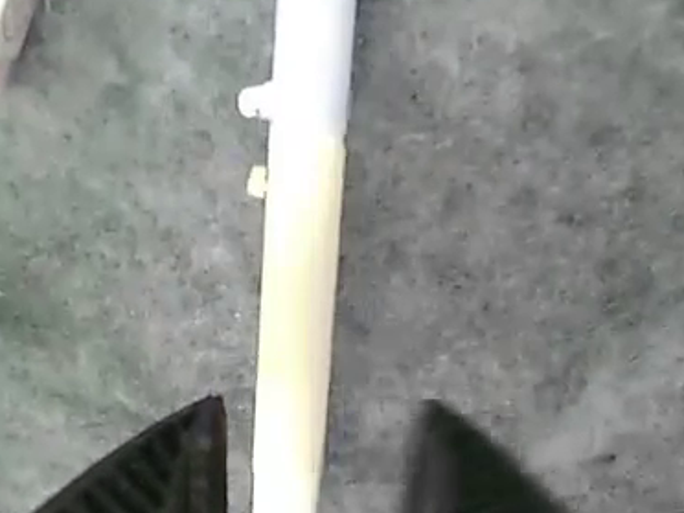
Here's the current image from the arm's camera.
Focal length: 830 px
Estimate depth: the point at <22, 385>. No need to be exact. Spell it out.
One hundred fifty-one millimetres

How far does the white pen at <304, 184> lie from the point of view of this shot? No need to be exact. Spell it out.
One hundred thirty-nine millimetres

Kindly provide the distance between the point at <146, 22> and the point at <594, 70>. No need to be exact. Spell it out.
Seventy-seven millimetres

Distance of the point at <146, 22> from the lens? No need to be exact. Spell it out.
One hundred forty millimetres

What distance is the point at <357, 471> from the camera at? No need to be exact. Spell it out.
One hundred fifty-nine millimetres

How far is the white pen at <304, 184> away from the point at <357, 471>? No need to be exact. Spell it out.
Fifty-eight millimetres

